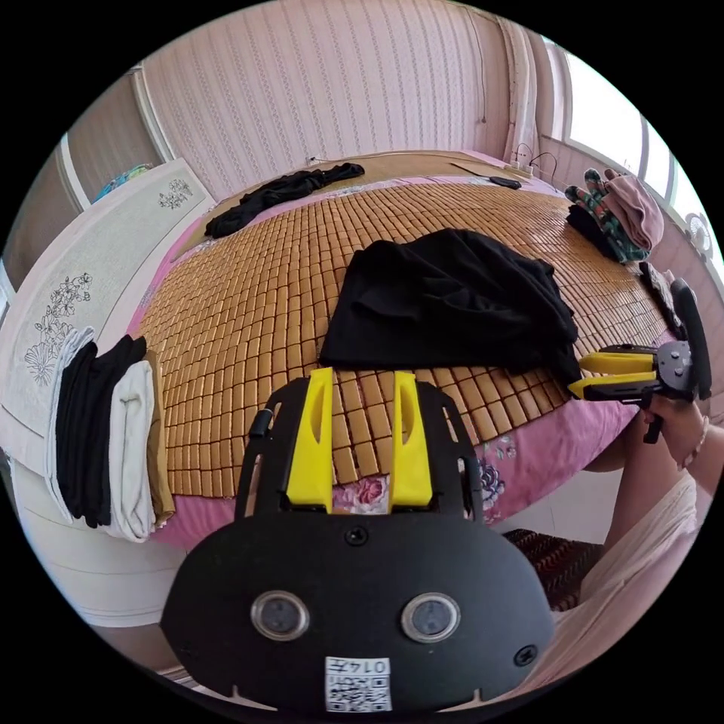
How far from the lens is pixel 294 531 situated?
0.150 ft

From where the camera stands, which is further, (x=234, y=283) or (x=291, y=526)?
(x=234, y=283)

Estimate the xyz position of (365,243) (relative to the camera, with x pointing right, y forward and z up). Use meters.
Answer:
(0.002, 0.430, 0.285)

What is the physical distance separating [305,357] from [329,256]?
0.257 meters

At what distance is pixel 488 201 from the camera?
1.679 ft

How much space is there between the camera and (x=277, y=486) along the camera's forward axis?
0.062m

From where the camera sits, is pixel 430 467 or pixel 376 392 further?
pixel 376 392

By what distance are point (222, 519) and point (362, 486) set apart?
21.4 cm

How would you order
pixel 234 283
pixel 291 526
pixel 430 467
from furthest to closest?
pixel 234 283 > pixel 430 467 > pixel 291 526

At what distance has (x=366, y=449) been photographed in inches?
9.21

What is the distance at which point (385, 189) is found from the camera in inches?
24.20

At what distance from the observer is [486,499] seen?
18.9cm

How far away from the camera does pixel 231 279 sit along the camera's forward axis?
0.461 m

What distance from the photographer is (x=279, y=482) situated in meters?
0.063

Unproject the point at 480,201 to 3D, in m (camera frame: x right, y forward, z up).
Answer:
(0.386, 0.510, 0.559)

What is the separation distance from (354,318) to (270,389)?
6.42 inches

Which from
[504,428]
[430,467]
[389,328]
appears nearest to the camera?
[430,467]

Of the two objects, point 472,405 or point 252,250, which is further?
point 252,250

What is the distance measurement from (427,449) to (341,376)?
0.701 feet

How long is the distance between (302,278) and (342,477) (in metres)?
0.368

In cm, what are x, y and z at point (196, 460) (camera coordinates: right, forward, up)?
(-26.4, 25.2, -14.3)

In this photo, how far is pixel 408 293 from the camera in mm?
320

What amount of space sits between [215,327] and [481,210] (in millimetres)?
789
